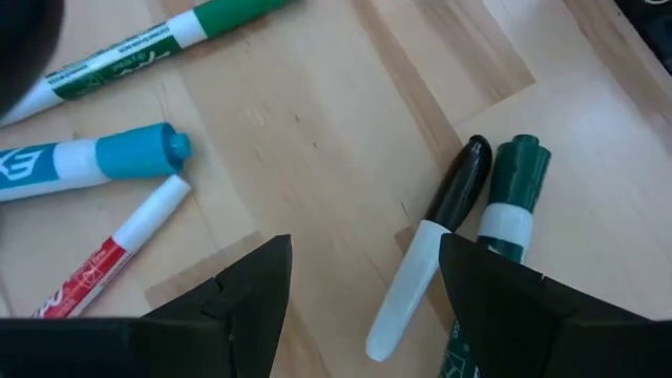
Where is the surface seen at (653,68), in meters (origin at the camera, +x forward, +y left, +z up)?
(0.145, -0.136, 0.053)

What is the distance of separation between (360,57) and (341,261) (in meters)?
0.083

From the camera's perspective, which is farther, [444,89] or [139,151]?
[444,89]

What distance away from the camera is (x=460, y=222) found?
0.405 ft

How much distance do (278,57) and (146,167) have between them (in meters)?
0.067

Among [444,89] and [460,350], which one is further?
[444,89]

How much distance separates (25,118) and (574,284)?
0.722 feet

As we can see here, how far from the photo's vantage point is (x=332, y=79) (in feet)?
0.455

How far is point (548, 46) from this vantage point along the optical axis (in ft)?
0.476

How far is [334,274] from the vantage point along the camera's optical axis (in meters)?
0.125

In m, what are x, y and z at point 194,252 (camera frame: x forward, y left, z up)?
(0.124, 0.053, -0.022)

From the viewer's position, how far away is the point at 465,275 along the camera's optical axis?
90mm

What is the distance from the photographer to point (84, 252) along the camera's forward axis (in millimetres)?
123

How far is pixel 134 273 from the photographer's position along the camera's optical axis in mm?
122

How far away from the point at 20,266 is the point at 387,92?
0.151 meters

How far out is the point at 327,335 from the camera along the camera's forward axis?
0.121 metres
